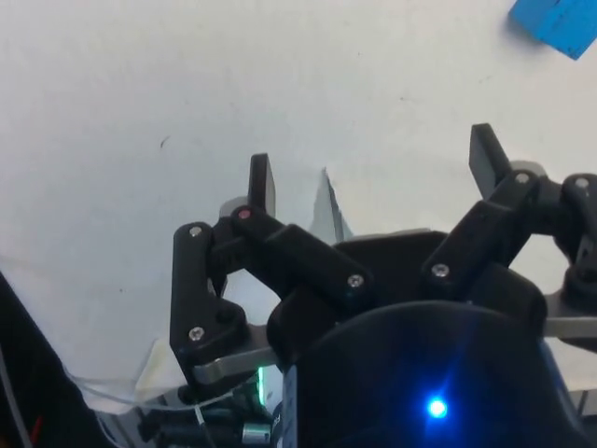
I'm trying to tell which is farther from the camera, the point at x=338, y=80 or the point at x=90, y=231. The point at x=90, y=231.
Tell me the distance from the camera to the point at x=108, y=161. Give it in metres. 0.550m.
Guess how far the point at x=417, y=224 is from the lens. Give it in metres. 0.606m.
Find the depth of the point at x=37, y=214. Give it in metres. 0.589m.
